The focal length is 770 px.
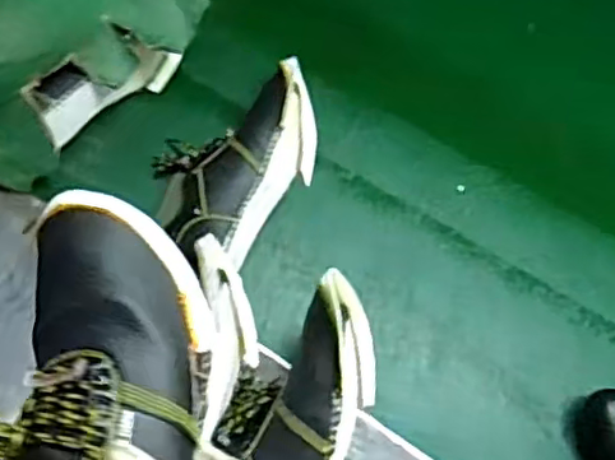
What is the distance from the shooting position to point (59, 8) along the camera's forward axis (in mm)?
825

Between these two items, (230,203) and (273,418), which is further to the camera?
(230,203)

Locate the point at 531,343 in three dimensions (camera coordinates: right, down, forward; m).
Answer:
(0.253, 0.128, 0.945)

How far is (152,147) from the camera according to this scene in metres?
0.990

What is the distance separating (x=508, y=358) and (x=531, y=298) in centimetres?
8.1

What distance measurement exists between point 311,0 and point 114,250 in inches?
27.42

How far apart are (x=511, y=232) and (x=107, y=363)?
2.117 feet

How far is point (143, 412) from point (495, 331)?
57.9 centimetres

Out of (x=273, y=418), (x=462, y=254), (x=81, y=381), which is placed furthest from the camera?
(x=462, y=254)

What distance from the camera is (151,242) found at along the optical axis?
1.662 ft

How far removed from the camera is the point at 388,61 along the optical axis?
1050 millimetres

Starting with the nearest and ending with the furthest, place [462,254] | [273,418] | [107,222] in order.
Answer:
1. [107,222]
2. [273,418]
3. [462,254]

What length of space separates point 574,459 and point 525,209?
0.951 ft

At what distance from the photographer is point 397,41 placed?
42.30 inches

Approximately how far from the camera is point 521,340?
0.946 metres

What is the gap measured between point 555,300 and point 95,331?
0.648 m

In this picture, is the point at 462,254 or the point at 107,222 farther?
the point at 462,254

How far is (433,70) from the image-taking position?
104.3cm

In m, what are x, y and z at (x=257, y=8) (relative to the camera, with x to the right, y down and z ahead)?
(-0.071, -0.310, 1.053)

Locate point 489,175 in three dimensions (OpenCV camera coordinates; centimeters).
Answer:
(22.5, -7.2, 100.6)

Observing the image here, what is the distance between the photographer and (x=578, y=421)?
35.83 inches

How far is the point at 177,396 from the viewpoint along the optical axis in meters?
0.485

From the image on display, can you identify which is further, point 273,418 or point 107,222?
point 273,418
